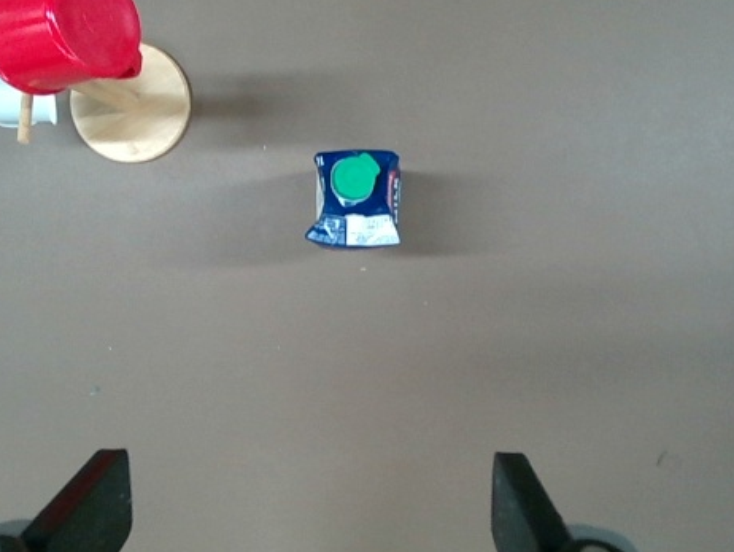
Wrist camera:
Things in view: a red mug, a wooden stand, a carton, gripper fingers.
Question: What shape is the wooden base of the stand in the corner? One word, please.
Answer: Round

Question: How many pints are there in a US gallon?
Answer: There are eight pints in a US gallon.

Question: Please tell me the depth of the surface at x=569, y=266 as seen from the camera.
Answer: ~66.2 centimeters

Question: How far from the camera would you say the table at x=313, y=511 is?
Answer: ~69.2 centimeters

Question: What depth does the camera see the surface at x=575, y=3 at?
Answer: ~63.1 centimeters

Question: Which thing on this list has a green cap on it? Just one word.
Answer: Carton

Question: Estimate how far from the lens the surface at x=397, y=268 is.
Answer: ~66.1 centimeters

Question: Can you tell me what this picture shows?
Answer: A dark blue carton with a green cap is seen from above on a plain greyish-brown surface, with a red mug on a wooden stand in the upper left corner and two dark gripper fingers at the bottom.

